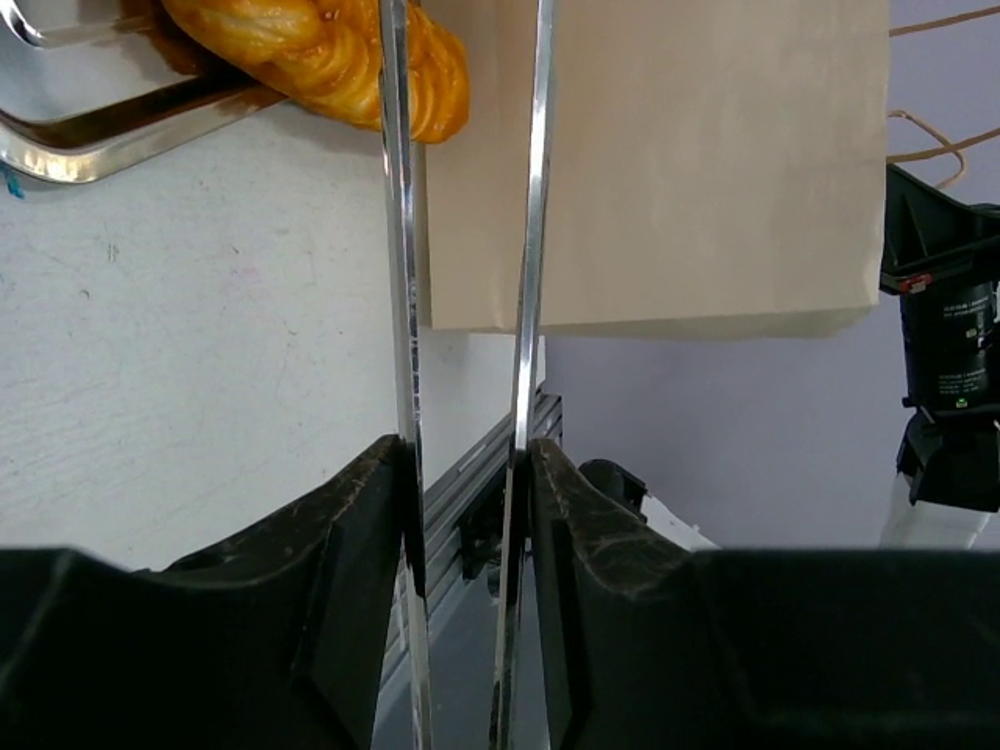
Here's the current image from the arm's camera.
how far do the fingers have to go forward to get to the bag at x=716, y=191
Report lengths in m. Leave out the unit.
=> 0.270
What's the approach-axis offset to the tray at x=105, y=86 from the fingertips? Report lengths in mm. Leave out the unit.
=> 145
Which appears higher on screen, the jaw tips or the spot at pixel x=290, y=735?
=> The jaw tips.
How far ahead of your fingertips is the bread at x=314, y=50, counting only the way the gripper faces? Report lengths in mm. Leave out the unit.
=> 205
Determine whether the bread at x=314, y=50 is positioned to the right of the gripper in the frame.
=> No.
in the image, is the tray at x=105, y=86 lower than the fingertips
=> No.
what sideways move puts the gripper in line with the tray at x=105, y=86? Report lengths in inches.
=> 5.4 left
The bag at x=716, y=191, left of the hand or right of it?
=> right
